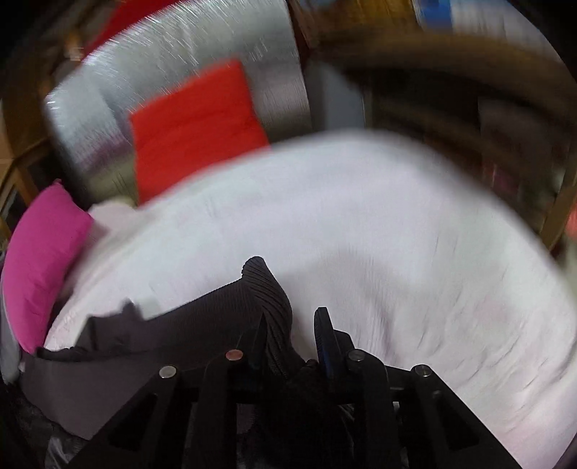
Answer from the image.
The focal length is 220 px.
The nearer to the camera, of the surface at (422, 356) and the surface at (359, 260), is the surface at (422, 356).
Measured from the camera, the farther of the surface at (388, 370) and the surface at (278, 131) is the surface at (278, 131).
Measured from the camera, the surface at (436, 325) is 0.137 metres away.
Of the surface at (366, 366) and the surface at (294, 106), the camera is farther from the surface at (294, 106).
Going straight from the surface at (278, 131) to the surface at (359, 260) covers 0.689 metres.
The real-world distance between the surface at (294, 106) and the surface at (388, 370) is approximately 0.807 metres.
